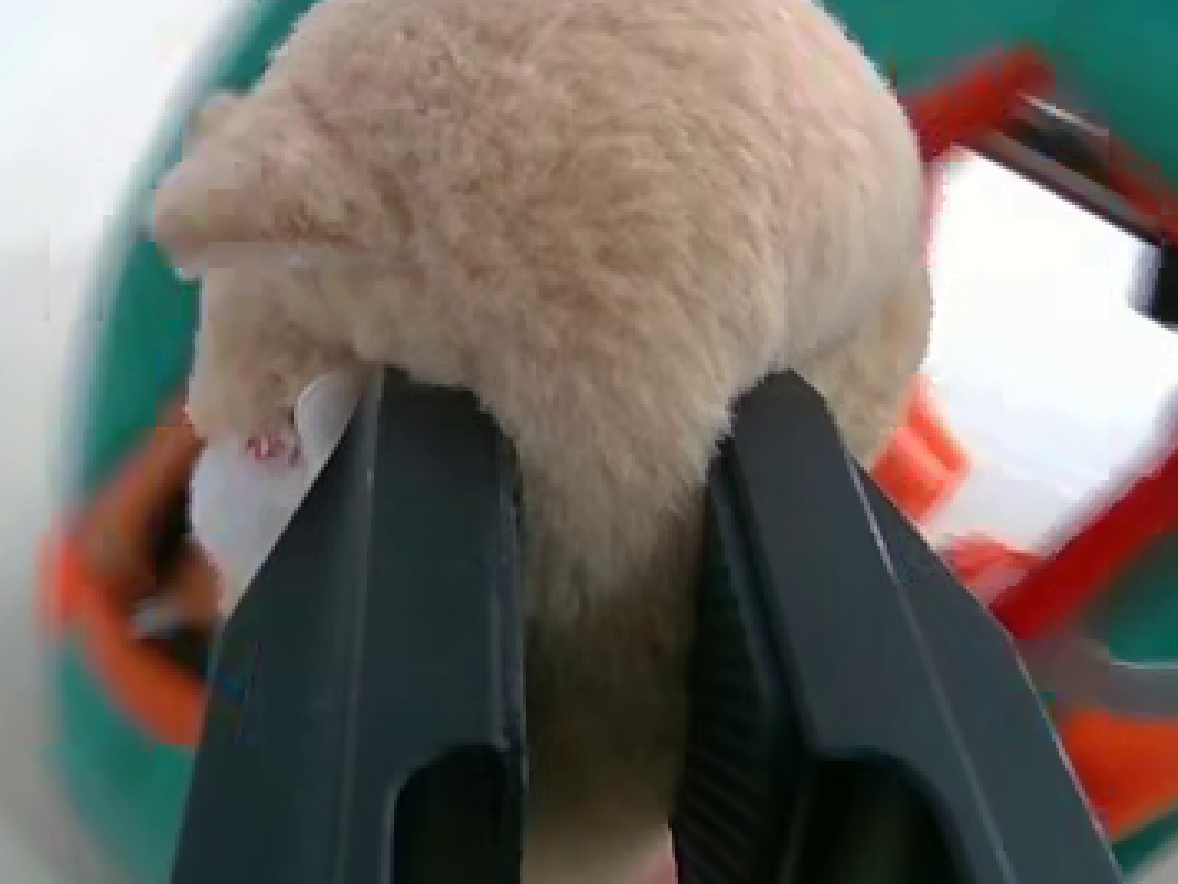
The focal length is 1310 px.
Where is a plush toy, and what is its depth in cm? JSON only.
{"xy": [564, 170], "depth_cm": 7.8}
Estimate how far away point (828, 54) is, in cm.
9.2
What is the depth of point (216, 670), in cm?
6.5
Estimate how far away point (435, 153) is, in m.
0.08
